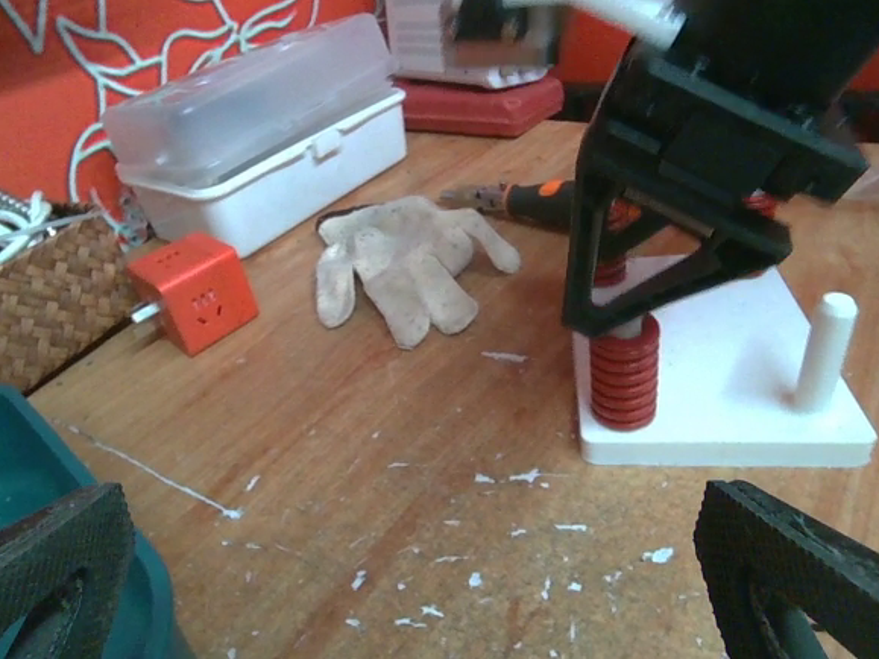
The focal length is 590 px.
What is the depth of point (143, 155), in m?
0.502
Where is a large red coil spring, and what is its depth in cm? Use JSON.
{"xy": [621, 362], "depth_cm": 24.7}
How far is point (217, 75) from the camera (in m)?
0.512
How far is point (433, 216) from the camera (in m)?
0.431
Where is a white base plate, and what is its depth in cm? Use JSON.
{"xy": [734, 339], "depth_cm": 30.7}
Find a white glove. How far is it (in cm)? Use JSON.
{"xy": [406, 248], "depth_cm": 43.5}
